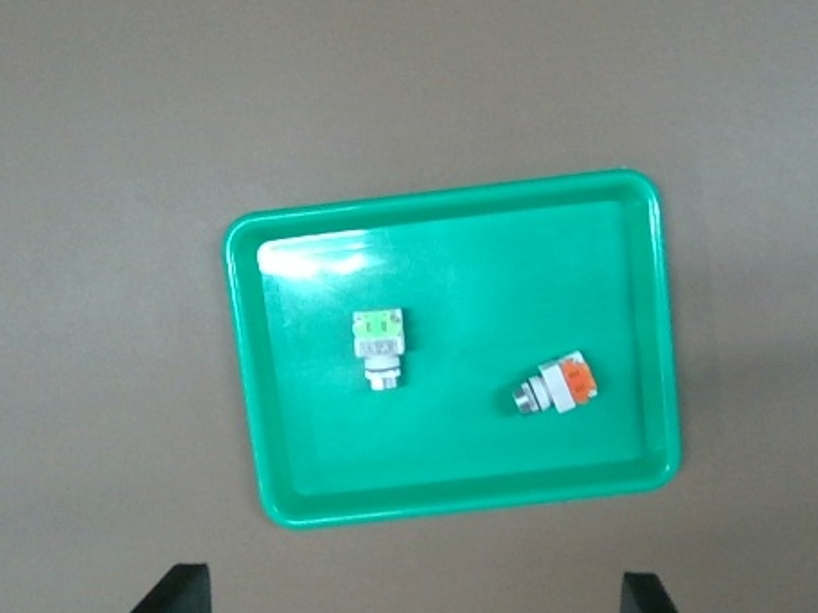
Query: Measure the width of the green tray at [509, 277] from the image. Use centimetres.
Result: roughly 33.8 cm
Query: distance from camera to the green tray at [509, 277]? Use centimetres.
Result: roughly 56.1 cm
